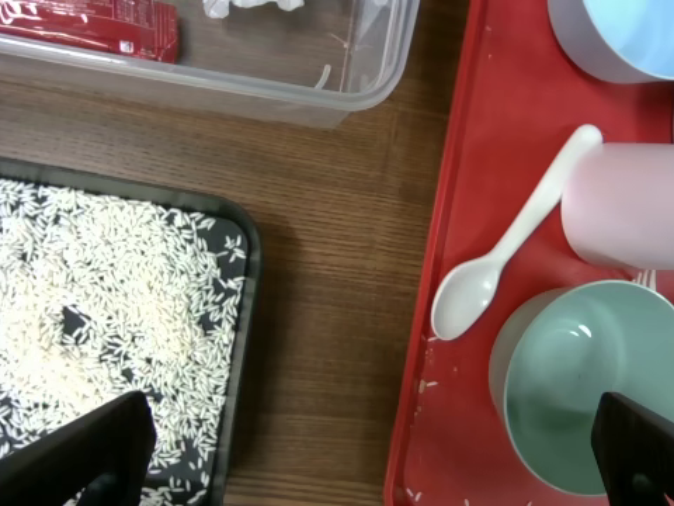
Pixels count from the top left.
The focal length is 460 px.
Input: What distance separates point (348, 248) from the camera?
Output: 0.265 meters
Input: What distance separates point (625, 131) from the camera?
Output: 0.276 meters
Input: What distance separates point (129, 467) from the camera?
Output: 0.090 meters
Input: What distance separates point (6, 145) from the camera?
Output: 0.245 meters
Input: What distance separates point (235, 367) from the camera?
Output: 0.257 meters
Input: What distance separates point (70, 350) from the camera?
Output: 0.250 meters
